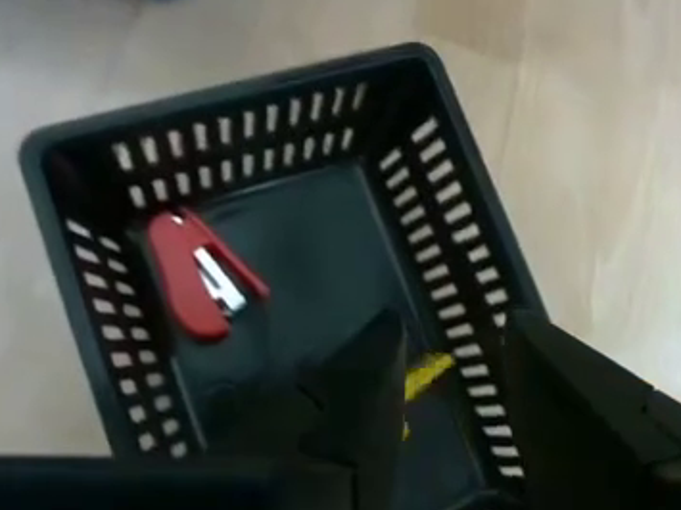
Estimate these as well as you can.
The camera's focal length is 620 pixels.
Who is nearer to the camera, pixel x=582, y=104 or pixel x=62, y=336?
Pixel x=62, y=336.

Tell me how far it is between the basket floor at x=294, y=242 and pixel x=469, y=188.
6.6 cm.

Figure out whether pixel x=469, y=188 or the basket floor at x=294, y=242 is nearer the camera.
Pixel x=469, y=188.

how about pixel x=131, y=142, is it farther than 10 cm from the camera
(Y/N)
Y.

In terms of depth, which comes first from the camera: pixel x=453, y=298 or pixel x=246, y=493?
Pixel x=246, y=493.

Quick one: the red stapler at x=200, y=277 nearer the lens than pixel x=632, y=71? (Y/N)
Y.

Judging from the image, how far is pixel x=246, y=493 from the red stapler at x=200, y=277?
16.4 cm.

